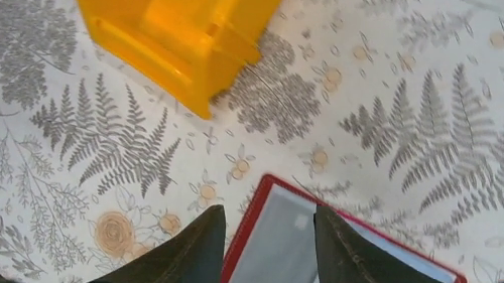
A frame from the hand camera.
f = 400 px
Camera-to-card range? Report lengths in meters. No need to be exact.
0.30
